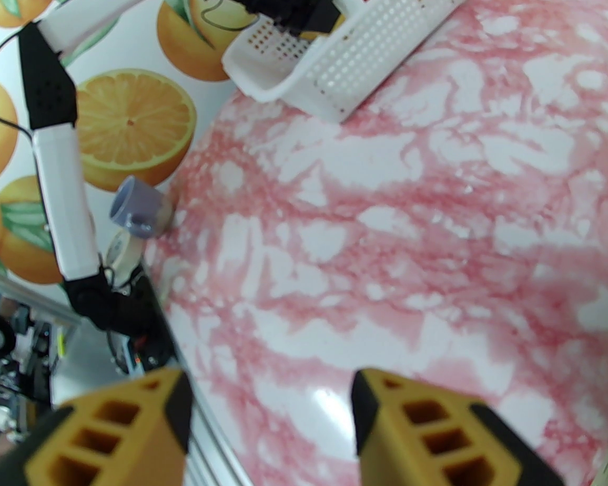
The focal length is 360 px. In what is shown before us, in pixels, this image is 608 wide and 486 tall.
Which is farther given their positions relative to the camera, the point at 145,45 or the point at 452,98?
the point at 145,45

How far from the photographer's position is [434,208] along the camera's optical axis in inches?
10.69

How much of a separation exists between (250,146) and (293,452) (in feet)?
1.36

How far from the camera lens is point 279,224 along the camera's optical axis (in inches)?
15.41

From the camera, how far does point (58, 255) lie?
1.188 ft

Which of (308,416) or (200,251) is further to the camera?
(200,251)

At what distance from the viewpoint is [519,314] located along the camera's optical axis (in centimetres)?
19.3

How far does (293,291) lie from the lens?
1.104 ft

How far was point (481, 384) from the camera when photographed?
192mm

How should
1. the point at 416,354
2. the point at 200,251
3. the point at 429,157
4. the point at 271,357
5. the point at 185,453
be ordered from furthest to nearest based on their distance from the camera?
the point at 200,251 → the point at 271,357 → the point at 429,157 → the point at 416,354 → the point at 185,453

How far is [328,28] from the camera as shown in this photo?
0.39m

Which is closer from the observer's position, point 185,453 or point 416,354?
point 185,453

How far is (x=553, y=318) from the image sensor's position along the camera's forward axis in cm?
17.6

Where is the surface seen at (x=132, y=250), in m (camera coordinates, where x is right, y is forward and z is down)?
(-0.314, 0.594, 0.017)

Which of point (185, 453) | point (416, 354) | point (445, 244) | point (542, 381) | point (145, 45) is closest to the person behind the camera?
point (185, 453)

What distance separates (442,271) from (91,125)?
684mm

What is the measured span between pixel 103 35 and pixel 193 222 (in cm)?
43.8

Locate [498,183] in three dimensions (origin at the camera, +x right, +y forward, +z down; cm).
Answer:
(15.4, 23.9, -4.3)

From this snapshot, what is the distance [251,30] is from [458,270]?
0.45 metres

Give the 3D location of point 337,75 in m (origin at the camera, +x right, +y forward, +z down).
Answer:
(0.036, 0.323, -0.167)

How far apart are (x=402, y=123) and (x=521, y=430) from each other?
29.7 cm

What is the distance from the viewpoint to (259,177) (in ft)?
1.50

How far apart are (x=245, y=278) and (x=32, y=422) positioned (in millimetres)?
2994
